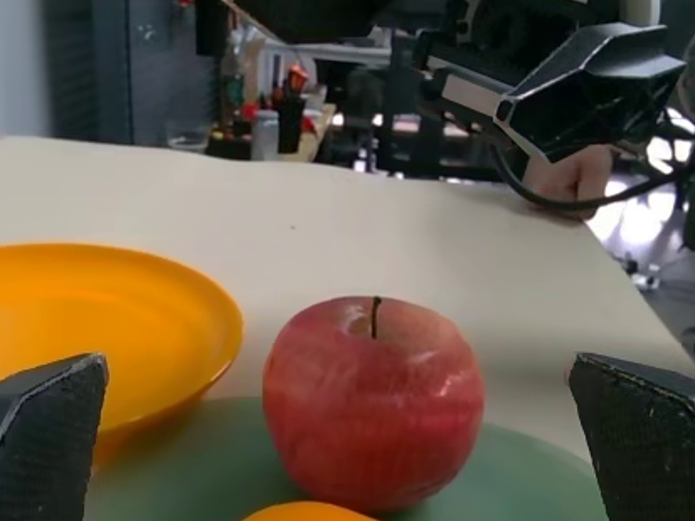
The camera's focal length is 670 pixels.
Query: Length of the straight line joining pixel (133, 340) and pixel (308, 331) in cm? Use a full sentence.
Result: Taking depth into account, pixel (133, 340) and pixel (308, 331) are 14.7 cm apart.
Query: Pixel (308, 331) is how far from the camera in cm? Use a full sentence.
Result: Pixel (308, 331) lies at roughly 22.7 cm from the camera.
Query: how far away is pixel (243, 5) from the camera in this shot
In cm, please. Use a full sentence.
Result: The distance between the lens and pixel (243, 5) is 18.1 cm.
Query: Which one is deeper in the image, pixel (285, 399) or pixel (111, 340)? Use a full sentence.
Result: In terms of distance to the camera, between pixel (111, 340) and pixel (285, 399) the larger belongs to pixel (111, 340).
